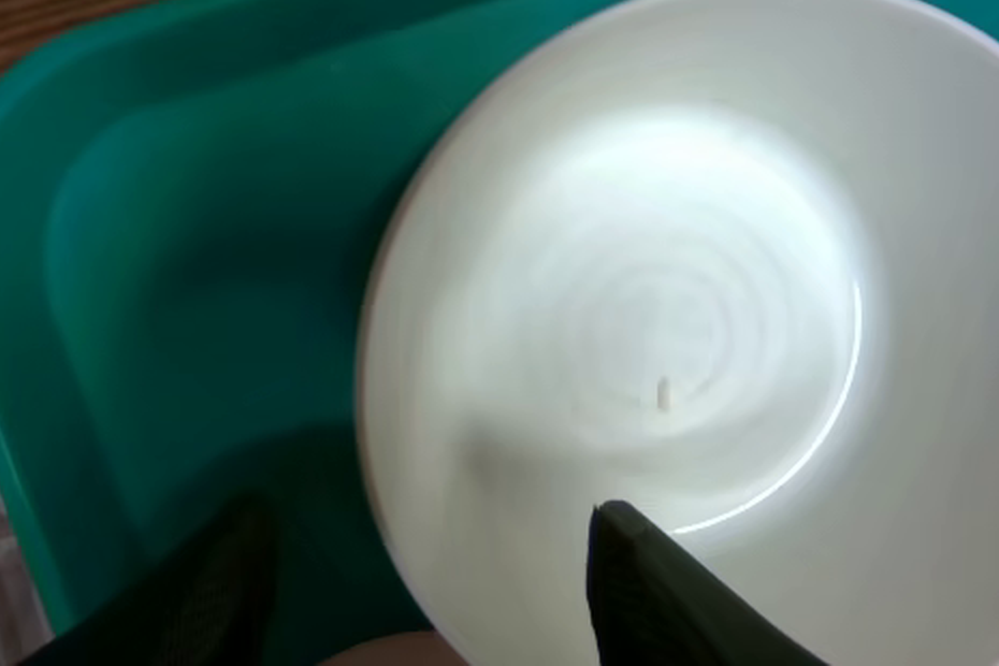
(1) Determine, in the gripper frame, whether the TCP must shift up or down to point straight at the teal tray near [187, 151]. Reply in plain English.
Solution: To aim directly at the teal tray near [187, 151], the end effector must shift, in its own frame, up.
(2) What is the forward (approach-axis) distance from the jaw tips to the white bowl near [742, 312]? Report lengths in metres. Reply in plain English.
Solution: Ignoring sideways offset, the white bowl is ahead of the fingertips along the gripper's pointing direction by 0.058 metres.
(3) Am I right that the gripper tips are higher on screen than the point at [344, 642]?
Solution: Yes.
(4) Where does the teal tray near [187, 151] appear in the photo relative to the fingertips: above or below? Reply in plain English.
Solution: The teal tray near [187, 151] appears above the fingertips in the photo.
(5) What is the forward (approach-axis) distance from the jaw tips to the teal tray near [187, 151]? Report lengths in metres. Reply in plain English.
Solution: Ignoring sideways offset, the teal tray is ahead of the fingertips along the gripper's pointing direction by 0.071 metres.
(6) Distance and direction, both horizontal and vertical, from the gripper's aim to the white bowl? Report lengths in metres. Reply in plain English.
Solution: The end effector points straight at the white bowl after shifting 0.064 metres right and 0.002 metres up.
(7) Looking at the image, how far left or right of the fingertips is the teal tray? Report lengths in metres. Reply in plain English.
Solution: The left-right offset of the teal tray with respect to the end effector is 0.051 metres left.
